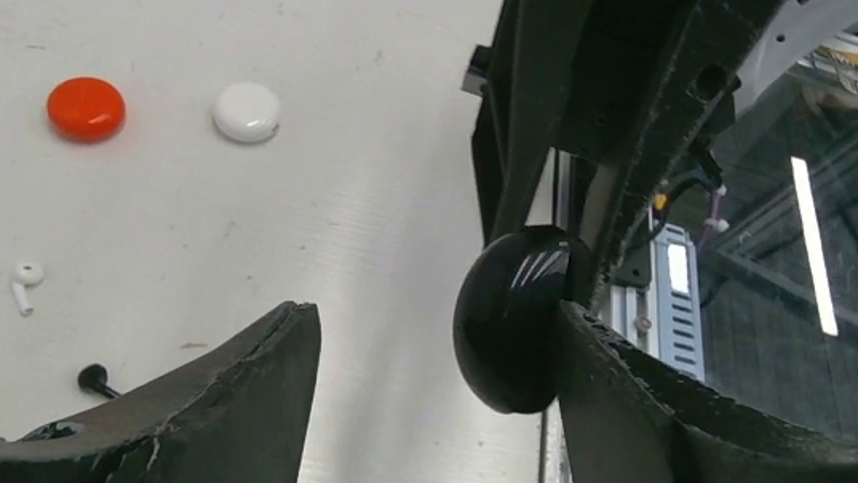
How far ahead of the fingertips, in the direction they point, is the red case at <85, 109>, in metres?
0.257 metres.

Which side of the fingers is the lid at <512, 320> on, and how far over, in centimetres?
1.8 centimetres to the right.

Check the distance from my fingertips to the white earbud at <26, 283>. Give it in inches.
13.3 inches.

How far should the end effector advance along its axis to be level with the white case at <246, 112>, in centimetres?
28.4 centimetres.

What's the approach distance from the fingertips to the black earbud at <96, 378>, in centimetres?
8.4 centimetres.

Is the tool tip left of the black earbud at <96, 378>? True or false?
False.

